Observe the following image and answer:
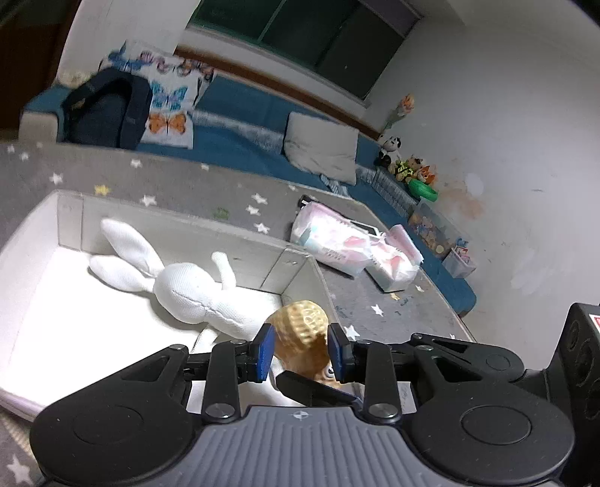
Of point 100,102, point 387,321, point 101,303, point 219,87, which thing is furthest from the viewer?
point 219,87

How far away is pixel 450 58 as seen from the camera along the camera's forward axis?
1.825m

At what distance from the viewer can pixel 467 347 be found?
16.0 centimetres

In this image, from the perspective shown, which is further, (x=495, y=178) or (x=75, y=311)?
(x=495, y=178)

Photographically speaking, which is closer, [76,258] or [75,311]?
[75,311]

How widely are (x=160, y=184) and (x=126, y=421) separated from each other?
413mm

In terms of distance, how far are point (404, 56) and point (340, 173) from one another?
1785 mm

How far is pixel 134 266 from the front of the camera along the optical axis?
0.743 feet

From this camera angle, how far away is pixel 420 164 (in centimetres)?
215.8

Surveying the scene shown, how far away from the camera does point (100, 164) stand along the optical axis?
0.341 m

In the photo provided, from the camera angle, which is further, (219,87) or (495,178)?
(495,178)

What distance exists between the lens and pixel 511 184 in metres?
1.567

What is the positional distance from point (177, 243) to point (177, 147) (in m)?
1.229

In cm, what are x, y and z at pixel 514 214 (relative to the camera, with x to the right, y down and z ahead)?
(153.1, -35.5, 156.4)

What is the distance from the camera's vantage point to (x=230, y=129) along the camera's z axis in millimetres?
1632

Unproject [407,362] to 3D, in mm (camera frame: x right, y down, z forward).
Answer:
(39, 37, 95)

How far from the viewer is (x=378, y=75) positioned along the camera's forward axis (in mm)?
2518

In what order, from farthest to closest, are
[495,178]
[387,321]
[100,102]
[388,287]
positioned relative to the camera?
[495,178]
[100,102]
[388,287]
[387,321]

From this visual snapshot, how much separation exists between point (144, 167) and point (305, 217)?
287mm

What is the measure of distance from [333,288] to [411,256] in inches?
7.11

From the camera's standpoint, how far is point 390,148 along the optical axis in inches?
90.98

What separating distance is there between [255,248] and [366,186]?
6.971 feet

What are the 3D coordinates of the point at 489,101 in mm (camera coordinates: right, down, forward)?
(1541, -1339, 1612)
